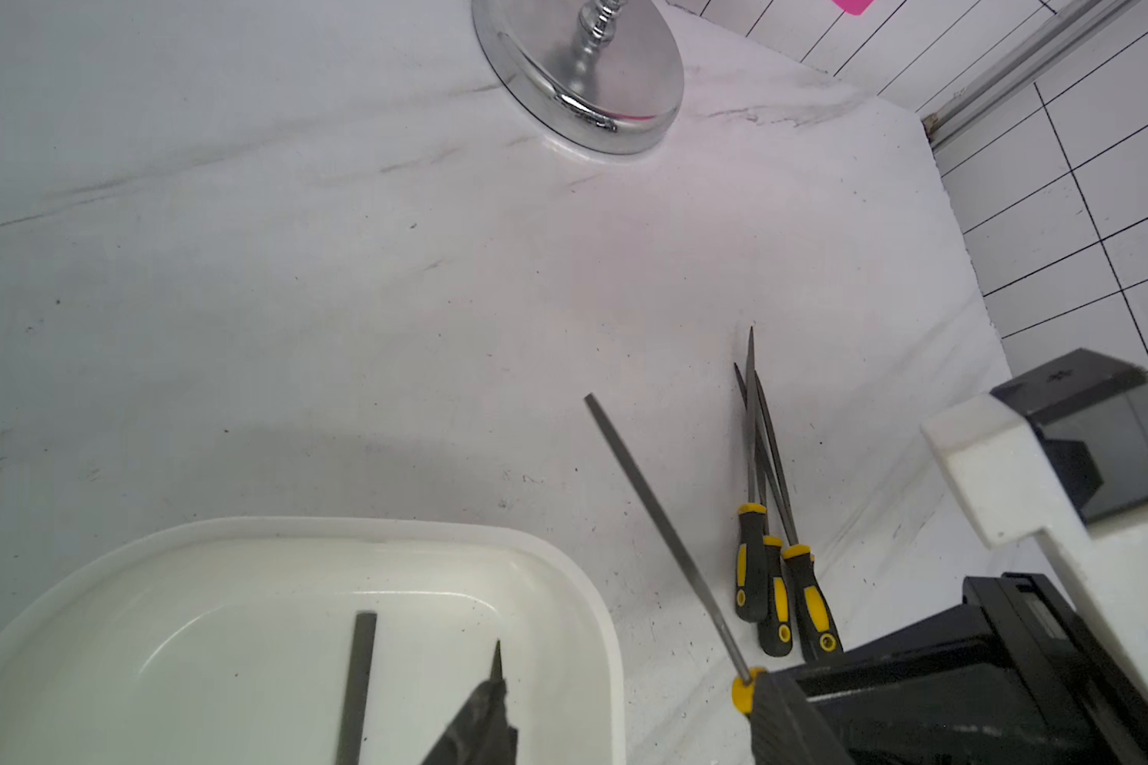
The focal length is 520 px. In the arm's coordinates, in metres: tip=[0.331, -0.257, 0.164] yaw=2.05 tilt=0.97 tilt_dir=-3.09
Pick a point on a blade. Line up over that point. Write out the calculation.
Blade: pixel (604, 425)
Spot straight below the gripper: (433, 655)
Error right in the image ≈ 0.079 m
Error up in the image ≈ 0.108 m
Image right, in the arm's axes = (cos(yaw), sin(yaw)) = (cos(2.05), sin(2.05)) = (-0.461, 0.887)
Image up, in the arm's axes = (-sin(yaw), cos(yaw)) = (-0.887, -0.461)
Move = error right × image right + error up × image up = 0.079 × (-0.461, 0.887) + 0.108 × (-0.887, -0.461) = (-0.132, 0.020) m
Goal = tip + move = (0.331, -0.257) + (-0.132, 0.020) = (0.199, -0.237) m
Length of the move = √((-0.132)² + 0.020²) = 0.134 m
Lined up before the move (within 0.02 m)? 0.134 ≥ 0.02, so no
